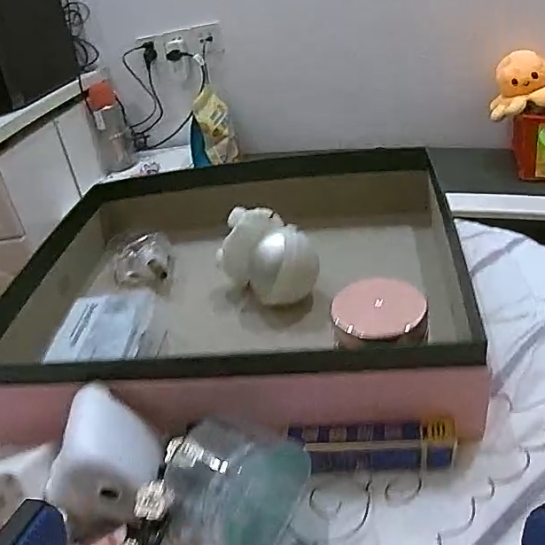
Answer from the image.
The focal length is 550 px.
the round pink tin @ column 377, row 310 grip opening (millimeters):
44
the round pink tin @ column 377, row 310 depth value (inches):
9.7
